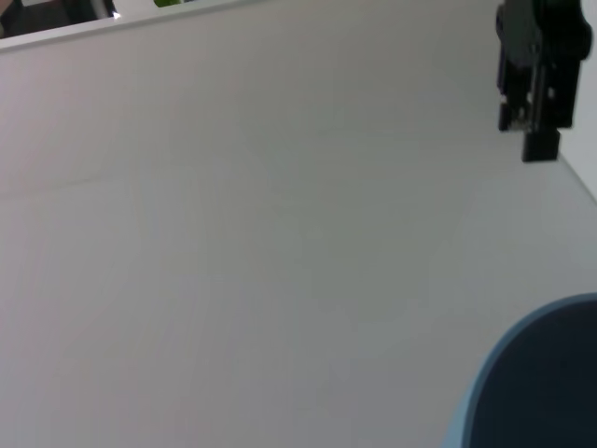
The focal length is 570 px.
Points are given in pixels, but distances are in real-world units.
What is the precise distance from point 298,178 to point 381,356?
0.260 meters

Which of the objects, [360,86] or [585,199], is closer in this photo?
[585,199]

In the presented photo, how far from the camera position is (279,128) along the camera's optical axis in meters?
0.745

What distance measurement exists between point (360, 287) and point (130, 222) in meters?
0.280

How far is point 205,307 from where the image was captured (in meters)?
0.569

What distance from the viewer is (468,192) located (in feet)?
2.145

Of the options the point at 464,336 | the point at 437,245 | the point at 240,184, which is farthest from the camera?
the point at 240,184

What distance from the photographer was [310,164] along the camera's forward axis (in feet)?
2.312

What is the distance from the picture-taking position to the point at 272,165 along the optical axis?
27.88 inches

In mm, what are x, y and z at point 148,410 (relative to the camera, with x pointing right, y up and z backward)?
(-124, -160, -497)

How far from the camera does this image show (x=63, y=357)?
0.543 m

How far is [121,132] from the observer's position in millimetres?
768

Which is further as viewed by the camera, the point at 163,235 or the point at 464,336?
the point at 163,235

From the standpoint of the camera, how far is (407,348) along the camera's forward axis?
51.5cm

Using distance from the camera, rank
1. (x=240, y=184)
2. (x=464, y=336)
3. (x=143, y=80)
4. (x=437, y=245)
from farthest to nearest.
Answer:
(x=143, y=80), (x=240, y=184), (x=437, y=245), (x=464, y=336)

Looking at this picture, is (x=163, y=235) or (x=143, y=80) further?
(x=143, y=80)

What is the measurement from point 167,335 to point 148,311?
39mm

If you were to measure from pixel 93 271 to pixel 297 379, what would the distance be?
10.25 inches

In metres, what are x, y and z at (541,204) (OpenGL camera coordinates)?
(0.275, 0.024, -0.633)

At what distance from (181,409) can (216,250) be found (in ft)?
0.601

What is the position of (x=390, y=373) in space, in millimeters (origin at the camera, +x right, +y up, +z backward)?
(86, -129, -499)

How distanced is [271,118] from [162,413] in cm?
41.1

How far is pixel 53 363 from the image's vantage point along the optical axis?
1.772 feet
